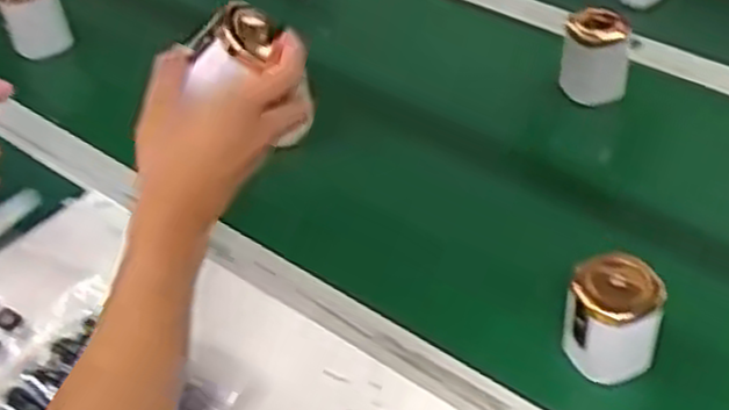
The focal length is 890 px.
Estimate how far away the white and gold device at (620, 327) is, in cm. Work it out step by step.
Edge pixels: (614, 252), (614, 386)
Physical span ≈ 9.2 cm
Span in pixels = 386 − 252 = 134 px
Depth = focal length × physical span ÷ span in pixels = 890 × 9.2 ÷ 134 = 61.1 cm
